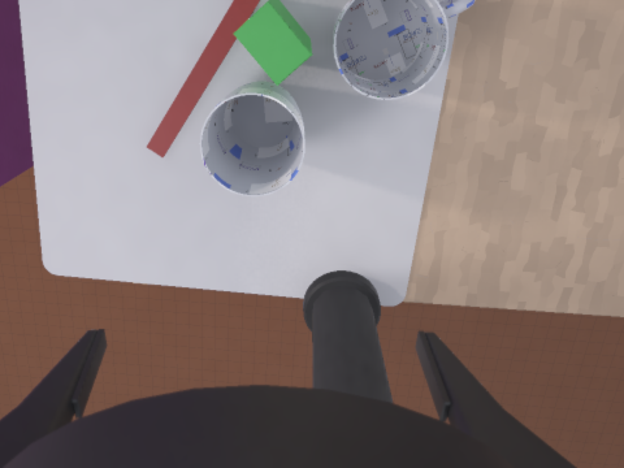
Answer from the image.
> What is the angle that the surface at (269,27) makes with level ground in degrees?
0 degrees.
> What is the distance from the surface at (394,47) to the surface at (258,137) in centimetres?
16.3 centimeters.
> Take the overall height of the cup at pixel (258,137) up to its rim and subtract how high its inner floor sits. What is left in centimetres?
13.2 centimeters.
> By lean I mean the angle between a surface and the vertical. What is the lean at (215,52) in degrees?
90 degrees.
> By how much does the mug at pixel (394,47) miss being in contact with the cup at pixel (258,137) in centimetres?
4.7 centimeters.
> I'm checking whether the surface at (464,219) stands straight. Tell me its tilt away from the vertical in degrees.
90 degrees.
